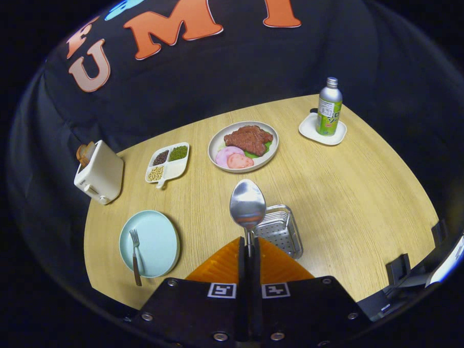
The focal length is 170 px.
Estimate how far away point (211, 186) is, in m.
0.42
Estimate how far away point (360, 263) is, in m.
0.22
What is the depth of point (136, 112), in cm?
62.8
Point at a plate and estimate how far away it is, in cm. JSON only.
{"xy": [217, 144], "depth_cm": 50.4}
